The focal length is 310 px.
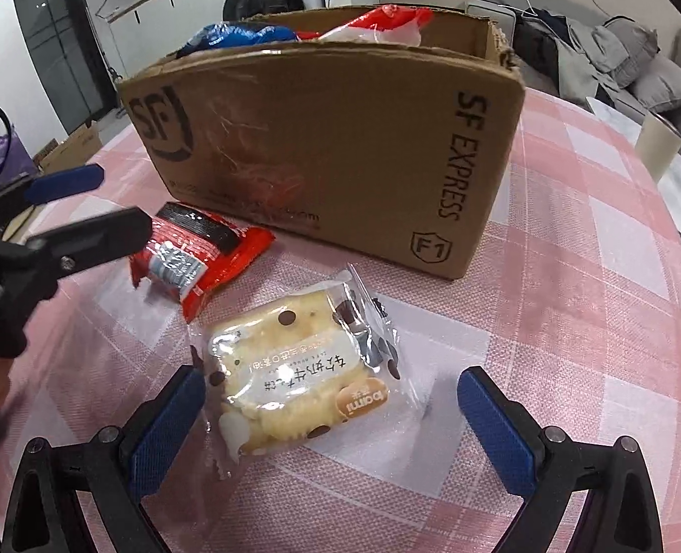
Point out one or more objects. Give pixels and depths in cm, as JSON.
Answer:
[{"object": "biscuit packet", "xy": [297, 384], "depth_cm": 10.3}]

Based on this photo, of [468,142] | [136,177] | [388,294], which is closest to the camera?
[468,142]

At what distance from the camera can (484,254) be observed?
6.30 inches

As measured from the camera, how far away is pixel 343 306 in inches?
4.64

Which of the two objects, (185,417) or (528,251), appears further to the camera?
(528,251)

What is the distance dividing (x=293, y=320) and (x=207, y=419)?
0.208 feet

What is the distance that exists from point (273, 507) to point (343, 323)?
8.3 centimetres

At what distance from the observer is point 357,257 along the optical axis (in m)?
0.163

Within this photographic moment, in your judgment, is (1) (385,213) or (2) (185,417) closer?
(2) (185,417)

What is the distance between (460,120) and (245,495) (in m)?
0.159

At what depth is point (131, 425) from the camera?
65 millimetres

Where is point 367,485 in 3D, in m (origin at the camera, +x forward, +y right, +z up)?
(0.101, 0.011, -0.082)

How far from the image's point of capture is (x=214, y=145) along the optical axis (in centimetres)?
13.6

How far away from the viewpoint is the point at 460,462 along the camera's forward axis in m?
0.103

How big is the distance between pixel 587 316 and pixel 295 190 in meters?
0.173

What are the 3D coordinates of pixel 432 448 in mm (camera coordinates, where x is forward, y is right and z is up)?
(108, 38, -69)

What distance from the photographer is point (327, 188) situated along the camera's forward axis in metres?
0.131

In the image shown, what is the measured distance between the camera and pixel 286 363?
107 millimetres
